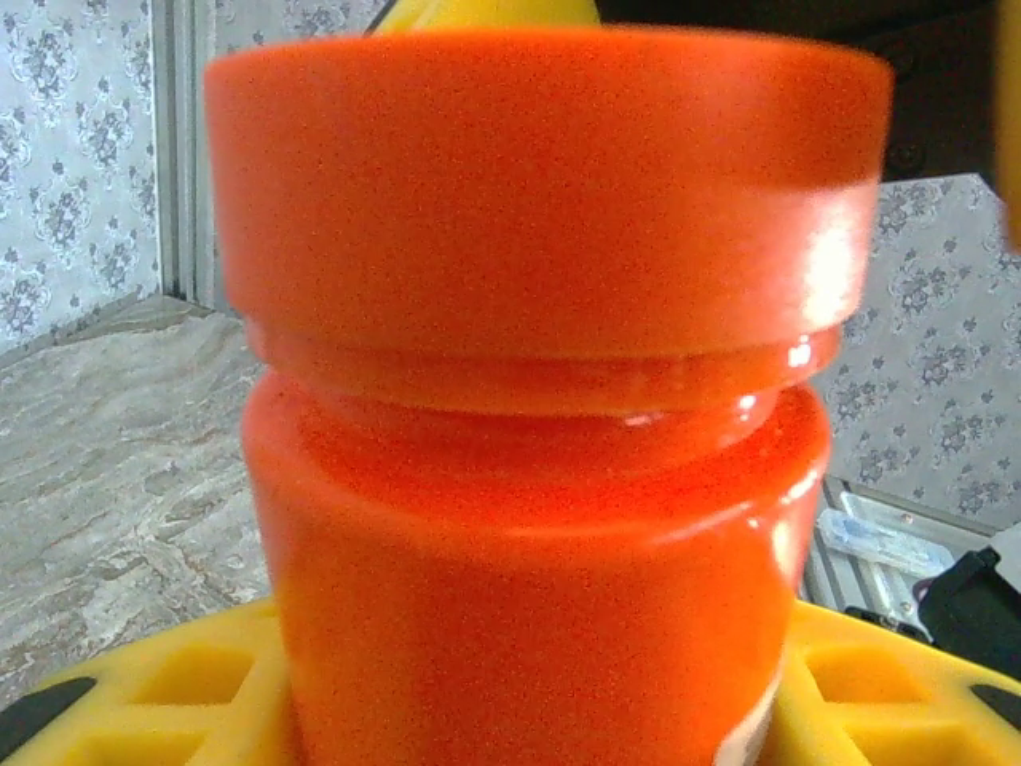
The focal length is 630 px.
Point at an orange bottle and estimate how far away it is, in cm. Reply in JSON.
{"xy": [544, 272], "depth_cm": 4.0}
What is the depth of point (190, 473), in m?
0.476
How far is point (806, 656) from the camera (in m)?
0.067
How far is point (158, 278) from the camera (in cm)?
71.7
